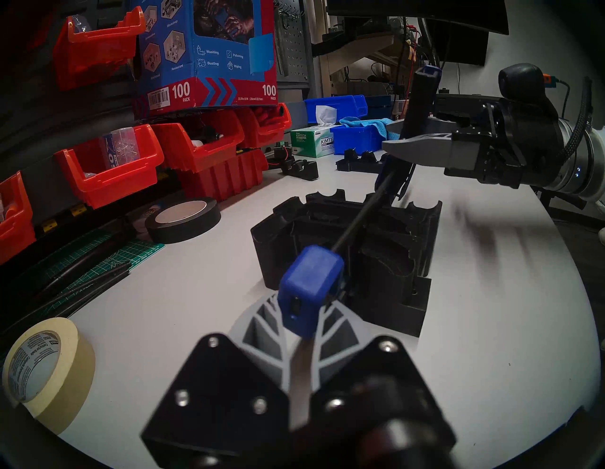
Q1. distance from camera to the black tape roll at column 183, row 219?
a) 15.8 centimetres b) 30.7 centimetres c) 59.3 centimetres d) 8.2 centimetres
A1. b) 30.7 centimetres

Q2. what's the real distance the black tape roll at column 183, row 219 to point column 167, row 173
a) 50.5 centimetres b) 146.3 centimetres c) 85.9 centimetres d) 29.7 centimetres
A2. d) 29.7 centimetres

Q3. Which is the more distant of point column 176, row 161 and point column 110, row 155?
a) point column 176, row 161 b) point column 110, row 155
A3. a) point column 176, row 161

